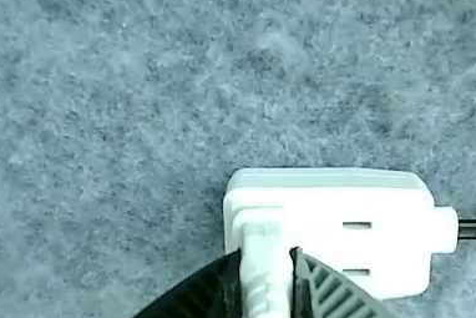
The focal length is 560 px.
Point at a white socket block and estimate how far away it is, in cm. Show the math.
Location: (370, 222)
Opposite edges: (224, 219), (456, 241)
Size in the image = √((456 − 224)² + (241 − 219)²) = 233 px
Physical size ≈ 5.4 cm
Depth = focal length × physical size / size in the image = 560 × 5.4 / 233 = 13.0 cm
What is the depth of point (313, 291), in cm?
11.2
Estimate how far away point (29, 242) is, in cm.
15.0
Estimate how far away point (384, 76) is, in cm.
13.5
